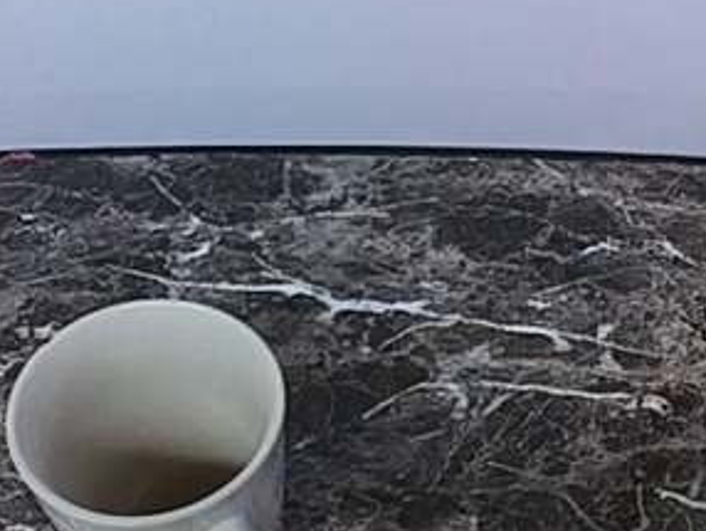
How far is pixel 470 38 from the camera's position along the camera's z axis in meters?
0.566

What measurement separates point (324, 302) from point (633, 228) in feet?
0.703

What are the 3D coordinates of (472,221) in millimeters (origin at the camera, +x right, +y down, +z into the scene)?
(78, -29, 547)

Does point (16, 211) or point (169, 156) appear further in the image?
point (169, 156)

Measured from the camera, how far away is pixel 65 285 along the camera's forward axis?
1.647 ft

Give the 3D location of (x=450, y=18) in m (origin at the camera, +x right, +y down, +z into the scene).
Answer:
(0.066, -0.167, 0.556)

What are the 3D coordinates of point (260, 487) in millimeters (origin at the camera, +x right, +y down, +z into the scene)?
(-29, 70, 262)

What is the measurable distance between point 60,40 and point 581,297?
39.5cm

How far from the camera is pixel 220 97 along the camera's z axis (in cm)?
59.9

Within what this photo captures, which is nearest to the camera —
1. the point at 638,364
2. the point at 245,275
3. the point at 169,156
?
the point at 638,364

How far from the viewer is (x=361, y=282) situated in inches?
19.83

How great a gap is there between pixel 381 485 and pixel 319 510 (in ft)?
0.108

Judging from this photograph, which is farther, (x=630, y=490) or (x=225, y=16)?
(x=225, y=16)

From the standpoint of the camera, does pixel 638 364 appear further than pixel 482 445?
Yes

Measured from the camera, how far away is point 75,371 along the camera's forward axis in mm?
289

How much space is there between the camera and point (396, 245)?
52.9 cm

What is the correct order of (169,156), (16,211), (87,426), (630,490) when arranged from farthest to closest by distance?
(169,156), (16,211), (630,490), (87,426)

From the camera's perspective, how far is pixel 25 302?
491mm

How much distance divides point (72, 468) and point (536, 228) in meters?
0.352

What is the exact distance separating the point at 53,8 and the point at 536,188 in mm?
358

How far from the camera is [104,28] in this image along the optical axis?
1.834 ft

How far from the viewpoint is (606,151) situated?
63.2 cm

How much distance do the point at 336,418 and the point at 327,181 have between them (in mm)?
197
